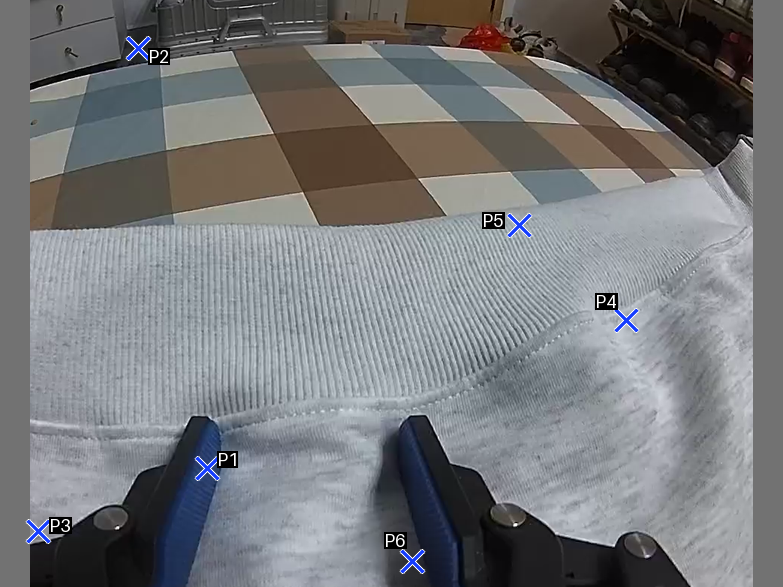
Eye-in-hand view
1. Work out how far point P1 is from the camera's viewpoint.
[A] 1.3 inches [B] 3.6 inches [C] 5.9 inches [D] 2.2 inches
[B]
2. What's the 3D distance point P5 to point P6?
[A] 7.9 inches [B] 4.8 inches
[B]
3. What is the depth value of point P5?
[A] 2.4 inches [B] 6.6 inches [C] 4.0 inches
[B]
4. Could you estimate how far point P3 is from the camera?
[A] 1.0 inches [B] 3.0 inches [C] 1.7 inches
[B]
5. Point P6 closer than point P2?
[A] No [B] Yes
[B]
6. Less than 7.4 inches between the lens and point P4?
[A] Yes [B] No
[A]
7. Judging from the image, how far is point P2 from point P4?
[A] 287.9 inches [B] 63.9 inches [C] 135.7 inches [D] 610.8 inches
[B]
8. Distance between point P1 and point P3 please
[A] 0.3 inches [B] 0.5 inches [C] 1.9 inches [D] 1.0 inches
[C]
